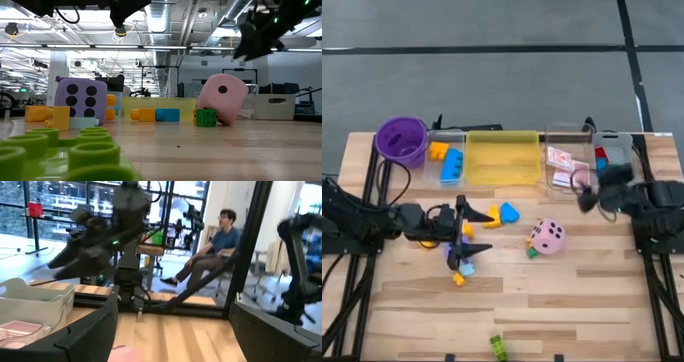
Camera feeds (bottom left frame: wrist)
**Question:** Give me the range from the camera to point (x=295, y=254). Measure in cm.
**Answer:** 62.7 centimeters

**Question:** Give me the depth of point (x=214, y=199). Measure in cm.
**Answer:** 385.1 centimeters

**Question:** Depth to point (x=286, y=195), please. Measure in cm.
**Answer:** 346.0 centimeters

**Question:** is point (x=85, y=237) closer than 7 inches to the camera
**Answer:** no

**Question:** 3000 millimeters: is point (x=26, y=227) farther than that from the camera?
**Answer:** yes

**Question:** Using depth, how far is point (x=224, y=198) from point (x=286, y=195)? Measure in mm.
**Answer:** 1085 millimeters

